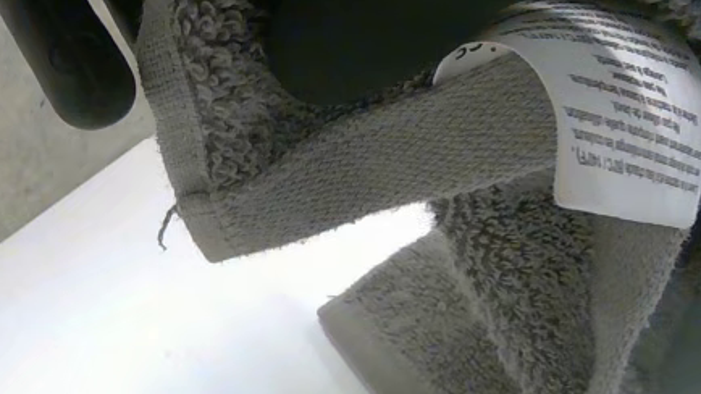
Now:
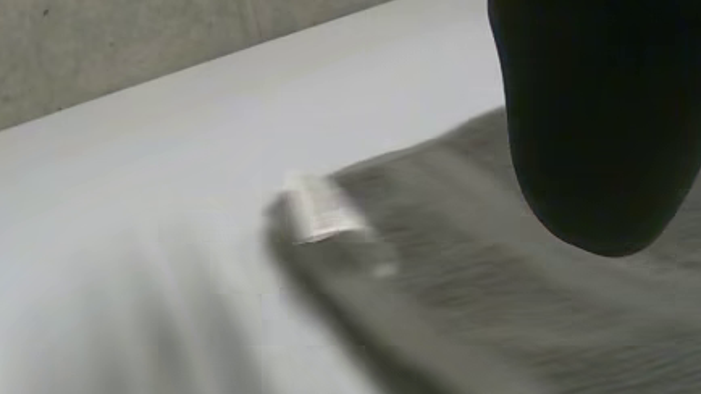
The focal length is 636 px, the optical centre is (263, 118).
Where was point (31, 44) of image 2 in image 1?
[36, 134]
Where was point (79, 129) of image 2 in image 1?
[103, 199]
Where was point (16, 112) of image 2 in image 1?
[41, 199]
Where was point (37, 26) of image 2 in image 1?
[37, 116]
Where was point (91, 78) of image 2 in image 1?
[99, 148]
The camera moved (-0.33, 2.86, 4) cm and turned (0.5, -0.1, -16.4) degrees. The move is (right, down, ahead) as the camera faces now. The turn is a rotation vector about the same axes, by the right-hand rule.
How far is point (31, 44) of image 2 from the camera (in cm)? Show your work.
In image 1: (36, 134)
Lens distortion: small
Without the rotation = (36, 134) rotated by (-0.5, 0.1, 16.4) degrees = (41, 75)
Shift in y = 75 - 44 = 31 px
Pixels from centre = 75 - 118 = -43 px
Depth = (focal length * move down - pixels from centre * move ahead) / shift = (636 * 2.86 - (-43) * 4) / 31 = (1818.96 - (-172)) / 31 = 1990.96 / 31 = 64.2 cm
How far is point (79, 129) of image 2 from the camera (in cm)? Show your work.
In image 1: (103, 199)
Lens distortion: small
Without the rotation = (103, 199) rotated by (-0.5, 0.1, 16.4) degrees = (87, 156)
Shift in y = 156 - 129 = 27 px
Pixels from centre = 156 - 118 = 38 px
Depth = (focal length * move down - pixels from centre * move ahead) / shift = (636 * 2.86 - 38 * 4) / 27 = (1818.96 - 152) / 27 = 1666.96 / 27 = 61.7 cm
